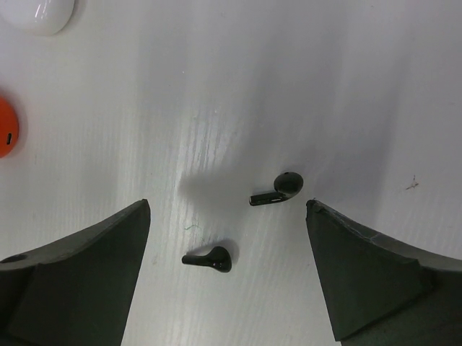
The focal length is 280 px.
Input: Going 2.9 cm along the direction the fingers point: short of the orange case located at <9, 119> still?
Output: Yes
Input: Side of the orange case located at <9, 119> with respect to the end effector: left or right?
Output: left
